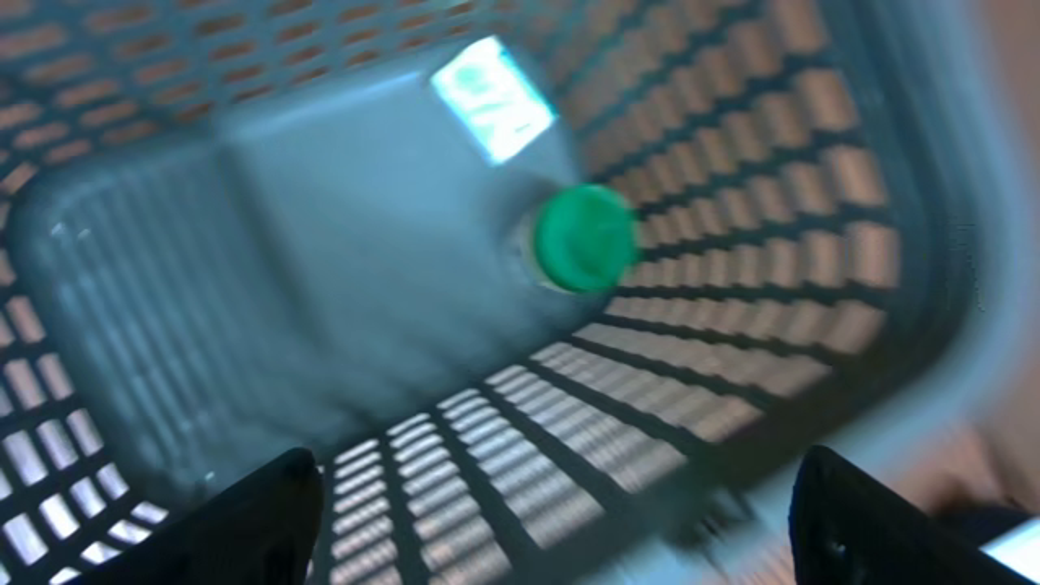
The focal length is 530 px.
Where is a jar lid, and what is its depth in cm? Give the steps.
Location: (587, 249)
Edges: (585, 186), (585, 291)
Size in pixels = 291 − 186 = 105 px
True size ≈ 6.4 cm
Distance from the camera = focal length × true size / size in pixels = 530 × 6.4 / 105 = 32.3 cm
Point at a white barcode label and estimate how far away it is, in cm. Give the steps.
Location: (481, 86)
Edges: (458, 54), (529, 143)
Size in pixels = √((529 − 458)² + (143 − 54)²) = 114 px
True size ≈ 8.2 cm
Distance from the camera = focal length × true size / size in pixels = 530 × 8.2 / 114 = 38.1 cm
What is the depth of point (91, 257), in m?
0.319
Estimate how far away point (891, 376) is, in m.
0.185
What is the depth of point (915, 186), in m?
0.206
